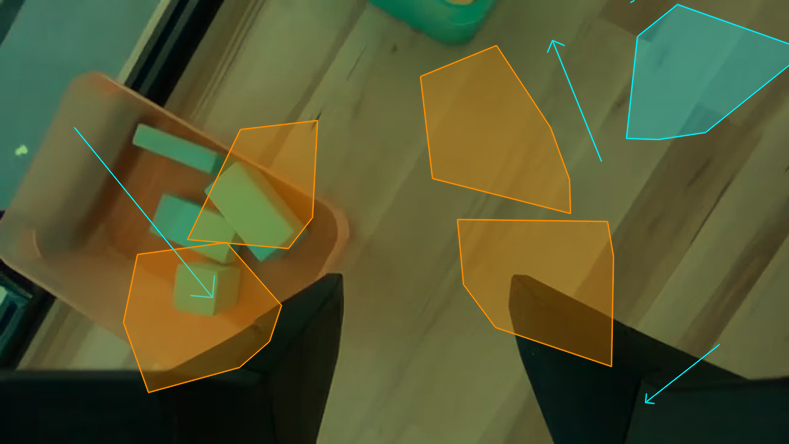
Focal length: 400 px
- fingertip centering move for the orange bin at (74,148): 214 millimeters to the left and 16 millimeters up
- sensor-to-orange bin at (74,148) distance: 248 millimeters
